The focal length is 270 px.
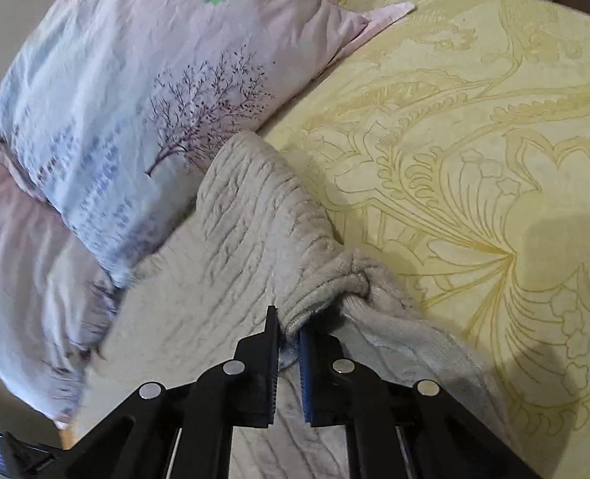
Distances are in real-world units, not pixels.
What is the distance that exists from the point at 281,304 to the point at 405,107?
14.1 cm

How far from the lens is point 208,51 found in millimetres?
181

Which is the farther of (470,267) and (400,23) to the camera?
(400,23)

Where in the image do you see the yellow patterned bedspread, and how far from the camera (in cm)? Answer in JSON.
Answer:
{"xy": [489, 157], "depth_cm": 10.2}

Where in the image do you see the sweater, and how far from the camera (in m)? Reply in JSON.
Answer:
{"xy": [219, 268], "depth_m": 0.173}

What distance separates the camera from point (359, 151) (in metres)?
0.159

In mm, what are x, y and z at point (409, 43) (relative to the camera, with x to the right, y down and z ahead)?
(102, -174, 179)

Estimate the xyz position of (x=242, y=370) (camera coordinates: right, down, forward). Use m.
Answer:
(-0.016, 0.040, 0.076)

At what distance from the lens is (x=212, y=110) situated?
0.208m

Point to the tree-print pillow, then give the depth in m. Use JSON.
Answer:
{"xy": [134, 90], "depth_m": 0.182}

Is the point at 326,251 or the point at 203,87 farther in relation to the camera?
the point at 203,87

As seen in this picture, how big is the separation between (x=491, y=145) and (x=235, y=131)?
0.205m

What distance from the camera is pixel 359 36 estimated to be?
0.724 ft

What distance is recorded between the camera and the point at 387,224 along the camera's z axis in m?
0.127

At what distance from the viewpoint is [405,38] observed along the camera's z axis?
18.5 cm

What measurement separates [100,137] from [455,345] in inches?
11.70

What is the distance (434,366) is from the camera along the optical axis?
8.3 cm

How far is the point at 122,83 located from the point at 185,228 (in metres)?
0.153

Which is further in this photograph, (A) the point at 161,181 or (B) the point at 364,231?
(A) the point at 161,181

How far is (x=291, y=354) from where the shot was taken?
117 millimetres
